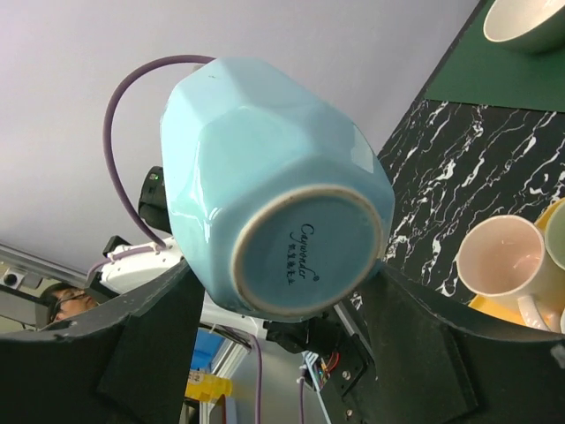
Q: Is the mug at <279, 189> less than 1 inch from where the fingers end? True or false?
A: false
